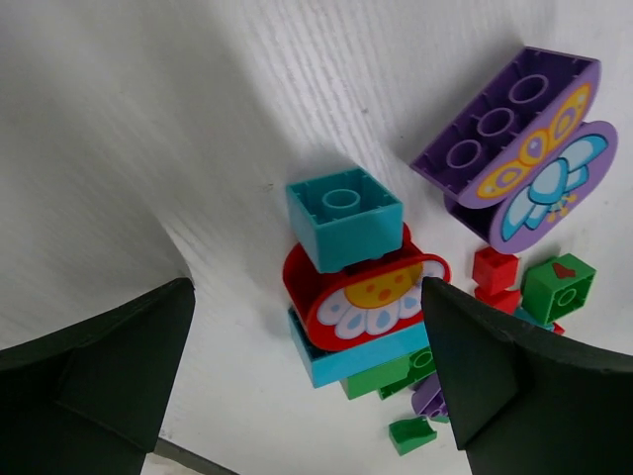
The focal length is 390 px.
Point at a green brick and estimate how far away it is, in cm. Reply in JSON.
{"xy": [552, 294], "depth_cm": 21.6}
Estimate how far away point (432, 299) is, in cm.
13.5
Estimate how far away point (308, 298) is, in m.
0.145
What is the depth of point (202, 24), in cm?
10.6
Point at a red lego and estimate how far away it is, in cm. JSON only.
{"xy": [496, 269], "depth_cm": 19.7}
